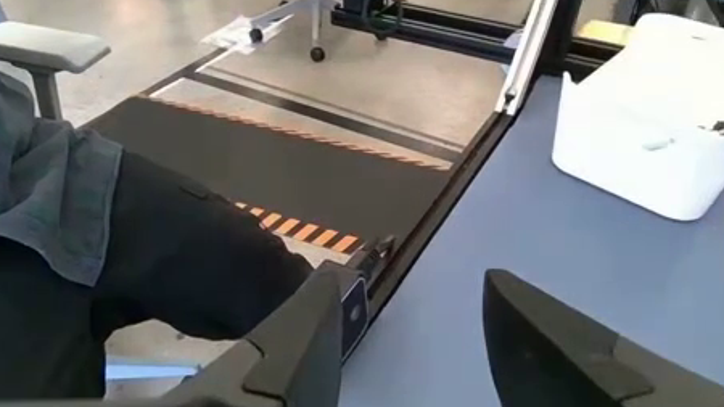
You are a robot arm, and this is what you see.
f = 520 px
Looking through the camera, point <69, 98> is about 2.2 metres away.
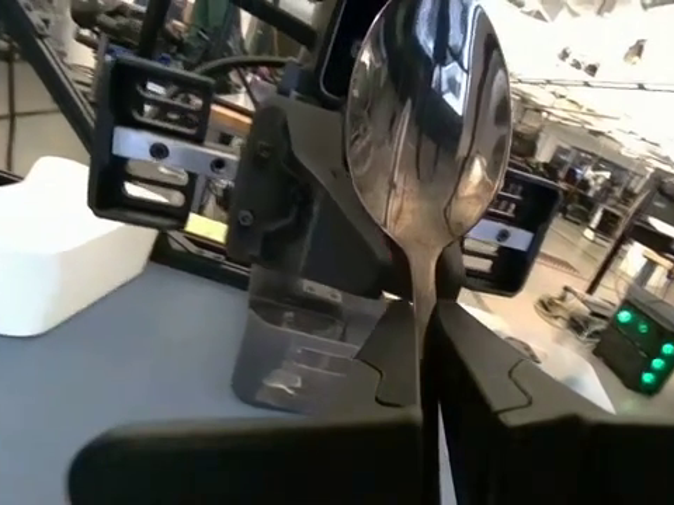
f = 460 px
Looking through the camera, point <391, 319> is about 0.1 metres away.
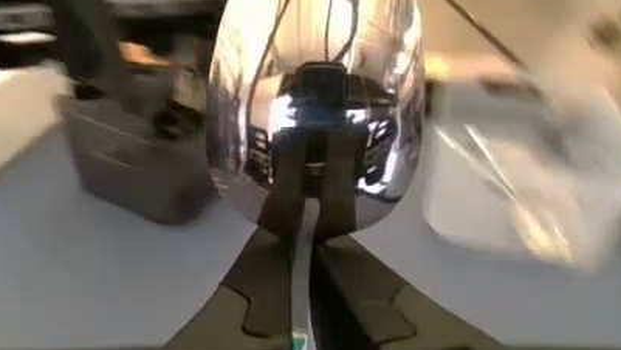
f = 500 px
Looking through the camera, point <598, 48> is about 3.3 metres away.
